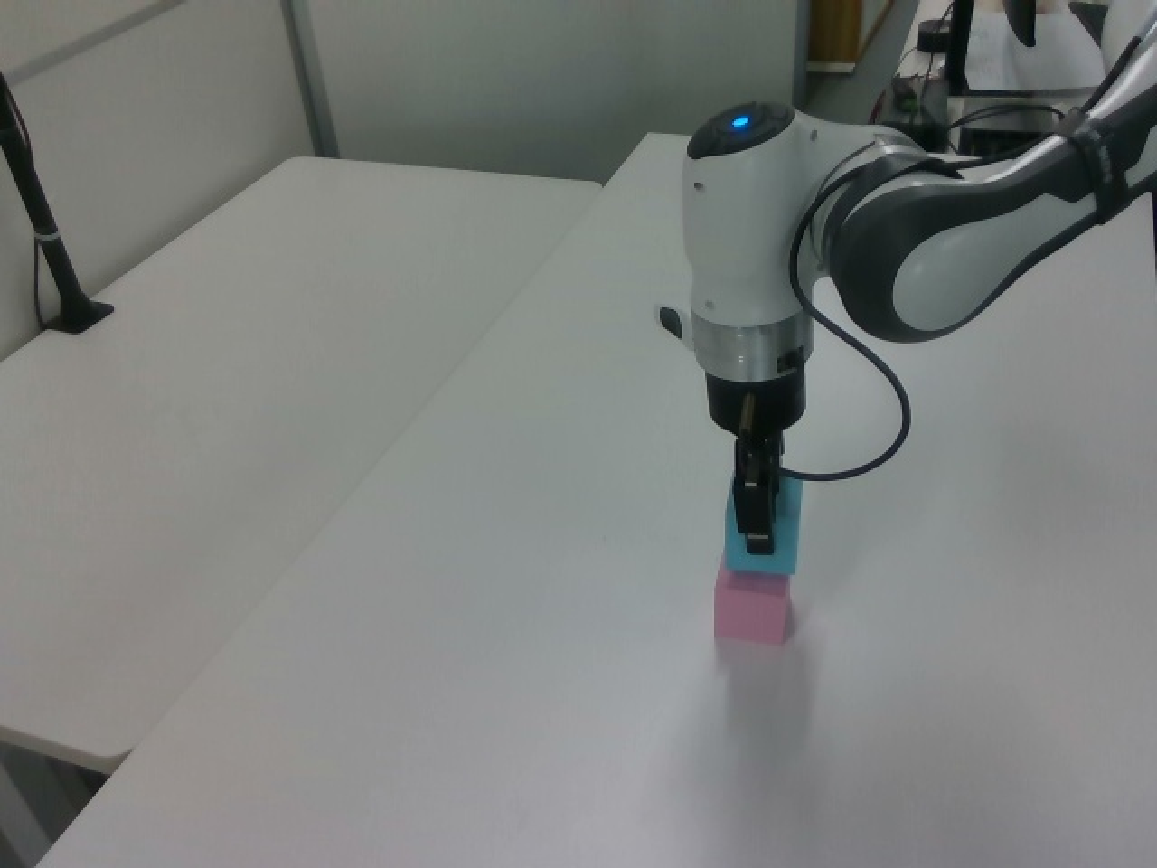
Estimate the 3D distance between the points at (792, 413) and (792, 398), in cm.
1.3
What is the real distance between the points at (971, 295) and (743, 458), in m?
0.23
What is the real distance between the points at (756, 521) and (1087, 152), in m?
0.35
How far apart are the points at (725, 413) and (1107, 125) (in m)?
0.31
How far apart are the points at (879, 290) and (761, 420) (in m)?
0.17
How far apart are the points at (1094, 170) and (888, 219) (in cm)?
12.3
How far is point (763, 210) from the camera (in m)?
0.71
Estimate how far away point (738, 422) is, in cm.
82.0
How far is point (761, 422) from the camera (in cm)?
81.5
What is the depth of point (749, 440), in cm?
82.6
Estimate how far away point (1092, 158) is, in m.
0.65
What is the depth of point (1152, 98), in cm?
64.5
